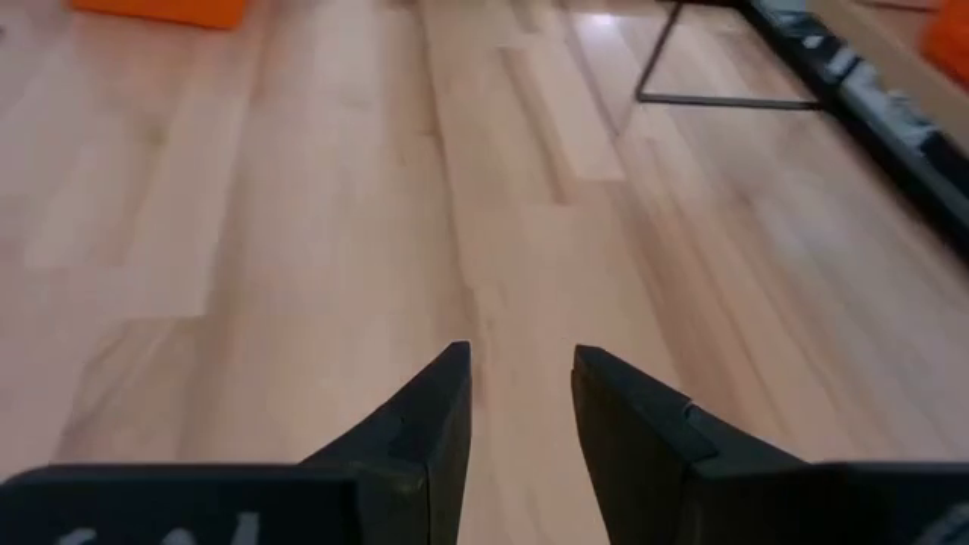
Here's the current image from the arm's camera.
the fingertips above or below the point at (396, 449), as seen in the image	Above.
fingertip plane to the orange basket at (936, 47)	5.4in.
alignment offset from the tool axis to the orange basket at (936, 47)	Right 7.3in and up 2.9in.
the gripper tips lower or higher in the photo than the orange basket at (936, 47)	Lower.
